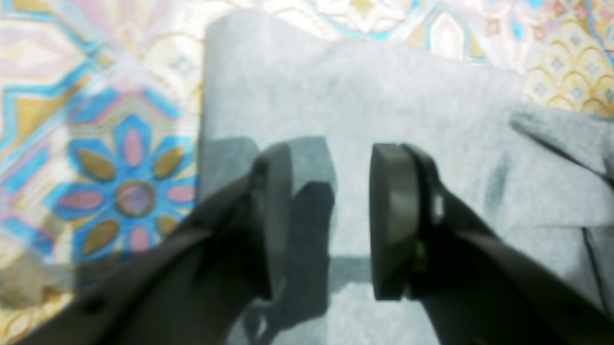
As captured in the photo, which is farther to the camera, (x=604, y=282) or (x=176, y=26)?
(x=604, y=282)

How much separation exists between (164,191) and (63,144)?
4.5 cm

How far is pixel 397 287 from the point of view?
0.094 meters

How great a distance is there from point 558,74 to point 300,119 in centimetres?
21.6

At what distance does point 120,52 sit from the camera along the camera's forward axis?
184 mm

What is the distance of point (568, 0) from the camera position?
28.5cm

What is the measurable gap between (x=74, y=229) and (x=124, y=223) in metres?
0.019

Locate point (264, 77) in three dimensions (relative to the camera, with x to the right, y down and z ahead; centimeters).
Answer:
(-2.2, -5.0, 19.8)

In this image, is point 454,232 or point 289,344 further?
point 289,344

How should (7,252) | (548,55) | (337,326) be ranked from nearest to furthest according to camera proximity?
(7,252) → (337,326) → (548,55)

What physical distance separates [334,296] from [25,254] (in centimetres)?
14.2

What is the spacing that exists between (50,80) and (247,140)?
0.289ft

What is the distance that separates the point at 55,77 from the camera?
17.5 centimetres

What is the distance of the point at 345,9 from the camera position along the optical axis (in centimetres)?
22.2

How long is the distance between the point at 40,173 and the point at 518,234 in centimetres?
25.5

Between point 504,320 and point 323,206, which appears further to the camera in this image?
point 323,206

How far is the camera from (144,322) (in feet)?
0.205

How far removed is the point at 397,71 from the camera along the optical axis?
0.217m

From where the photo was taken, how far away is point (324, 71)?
0.676 feet

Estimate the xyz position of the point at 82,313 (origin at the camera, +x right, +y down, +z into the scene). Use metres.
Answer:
(-0.036, 0.023, 0.062)

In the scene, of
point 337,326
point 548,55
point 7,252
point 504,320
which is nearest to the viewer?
point 504,320

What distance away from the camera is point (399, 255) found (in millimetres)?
90

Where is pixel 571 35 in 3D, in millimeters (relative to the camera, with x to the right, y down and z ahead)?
(214, -111, 281)
